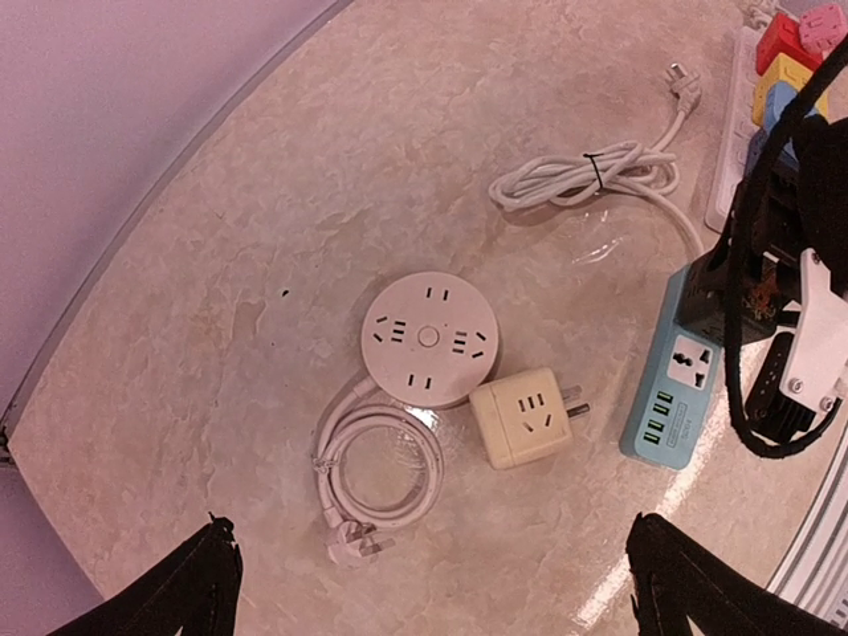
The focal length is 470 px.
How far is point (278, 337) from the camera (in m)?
0.383
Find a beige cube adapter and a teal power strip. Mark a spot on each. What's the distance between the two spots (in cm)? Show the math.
Beige cube adapter: pixel (520, 410), depth ≈ 29.0 cm
Teal power strip: pixel (667, 418), depth ≈ 30.1 cm
Offset across the image ≈ 11.4 cm
Depth offset = 30.1 − 29.0 = 1.1 cm
Straight-line distance = √(offset across the image² + depth offset²) = √(11.4² + 1.1²) = 11.5 cm
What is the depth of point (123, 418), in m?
0.383
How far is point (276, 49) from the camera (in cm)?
49.1
